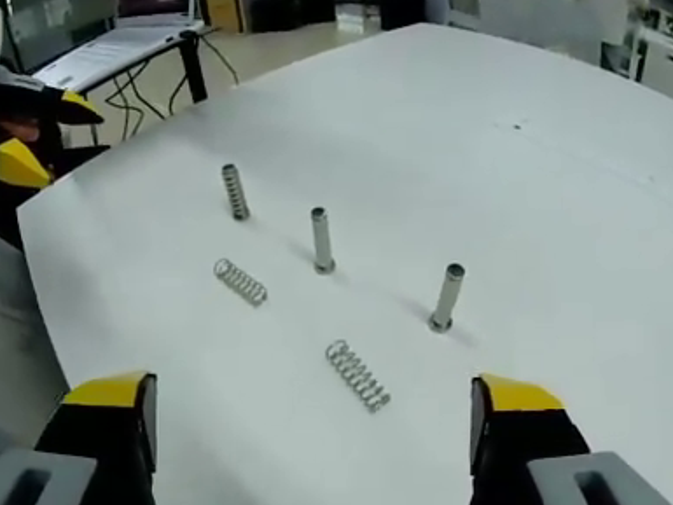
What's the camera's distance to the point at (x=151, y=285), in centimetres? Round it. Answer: Its depth is about 30 centimetres.
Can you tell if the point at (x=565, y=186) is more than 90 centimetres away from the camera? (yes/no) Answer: No.
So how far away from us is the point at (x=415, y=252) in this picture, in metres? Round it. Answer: Somewhere near 0.31 metres.
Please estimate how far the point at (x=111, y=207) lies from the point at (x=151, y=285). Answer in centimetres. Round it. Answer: Close to 16 centimetres.
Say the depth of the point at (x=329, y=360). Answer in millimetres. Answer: About 244 millimetres from the camera.
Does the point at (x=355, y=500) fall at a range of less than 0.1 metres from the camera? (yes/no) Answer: No.
